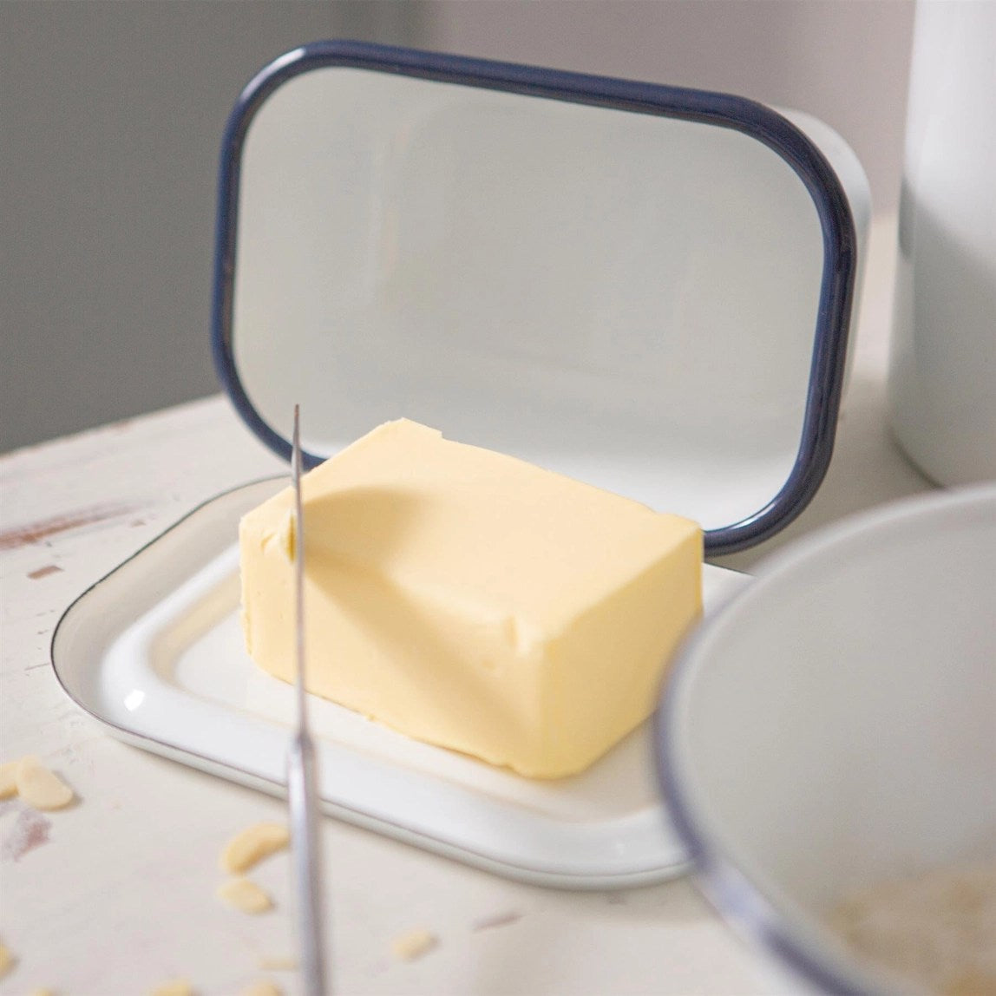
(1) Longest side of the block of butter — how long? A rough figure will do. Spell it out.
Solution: four inches
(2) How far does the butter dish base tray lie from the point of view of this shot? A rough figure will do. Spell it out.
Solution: eighteen inches
